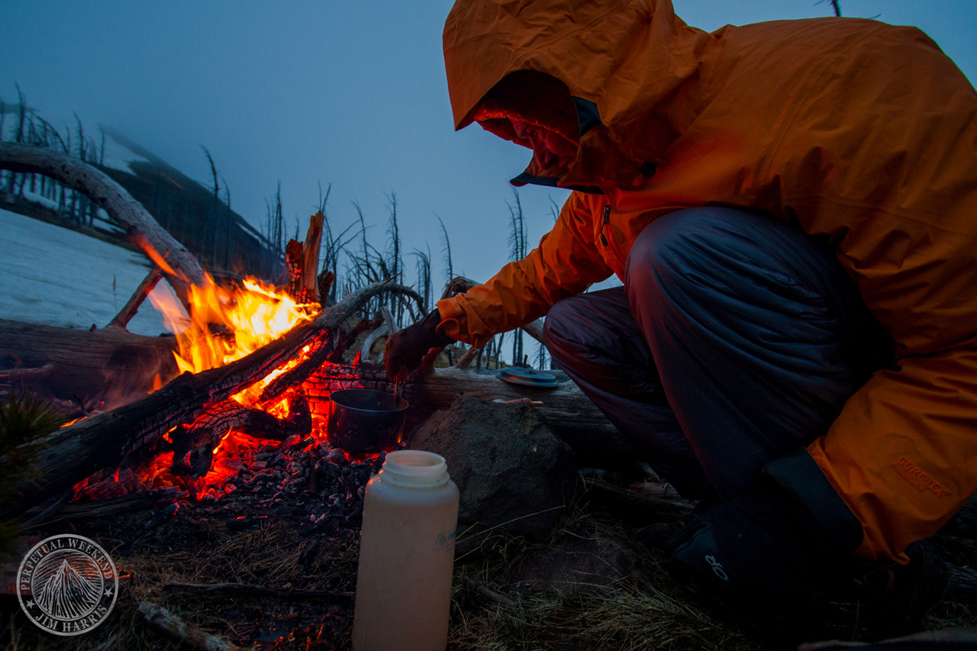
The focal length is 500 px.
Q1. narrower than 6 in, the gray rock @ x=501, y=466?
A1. No.

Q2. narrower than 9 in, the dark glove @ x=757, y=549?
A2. Yes.

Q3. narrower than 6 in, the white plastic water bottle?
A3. Yes.

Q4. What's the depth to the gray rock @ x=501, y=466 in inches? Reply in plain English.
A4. Roughly 28.6 in.

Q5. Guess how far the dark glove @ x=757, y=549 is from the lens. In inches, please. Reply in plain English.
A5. Roughly 20.5 in from the viewpoint.

